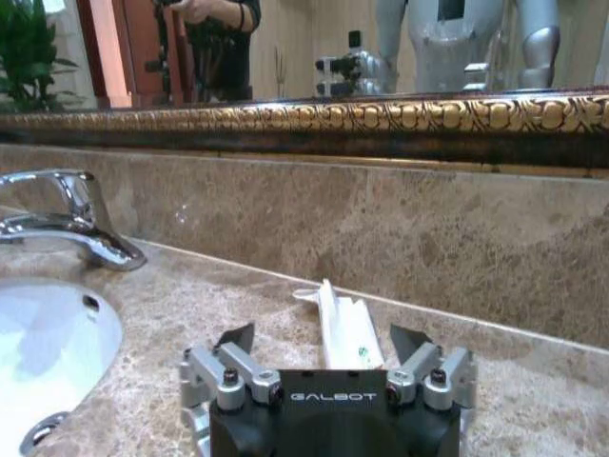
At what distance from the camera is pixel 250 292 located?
0.42 meters

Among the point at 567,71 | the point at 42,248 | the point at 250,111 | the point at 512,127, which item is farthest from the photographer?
the point at 567,71

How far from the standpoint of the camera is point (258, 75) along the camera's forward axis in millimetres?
2118

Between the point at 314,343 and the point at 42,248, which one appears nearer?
the point at 314,343

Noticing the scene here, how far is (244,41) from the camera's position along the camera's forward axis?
1.47m

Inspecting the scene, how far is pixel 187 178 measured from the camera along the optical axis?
0.49 metres

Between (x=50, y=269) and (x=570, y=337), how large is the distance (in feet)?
2.41

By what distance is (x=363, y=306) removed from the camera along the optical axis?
34.8 cm

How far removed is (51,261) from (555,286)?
73.4cm

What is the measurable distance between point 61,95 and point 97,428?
1.15 metres

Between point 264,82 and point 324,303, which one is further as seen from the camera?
point 264,82

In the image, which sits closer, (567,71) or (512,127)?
(512,127)

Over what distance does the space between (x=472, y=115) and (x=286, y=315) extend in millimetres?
252

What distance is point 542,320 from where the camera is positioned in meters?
0.30

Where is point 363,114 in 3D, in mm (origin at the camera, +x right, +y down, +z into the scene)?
(62, -98, 334)

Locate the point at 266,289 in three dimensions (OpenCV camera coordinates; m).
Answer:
(-0.054, 0.055, 0.419)

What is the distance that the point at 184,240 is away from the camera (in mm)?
522

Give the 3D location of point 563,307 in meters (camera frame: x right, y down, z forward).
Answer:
(0.244, 0.051, 0.291)

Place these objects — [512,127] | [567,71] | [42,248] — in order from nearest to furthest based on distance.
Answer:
[512,127] → [42,248] → [567,71]

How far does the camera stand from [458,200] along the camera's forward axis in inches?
12.49

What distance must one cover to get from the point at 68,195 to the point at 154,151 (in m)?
0.13

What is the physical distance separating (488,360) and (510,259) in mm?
79

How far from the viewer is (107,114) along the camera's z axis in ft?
1.78
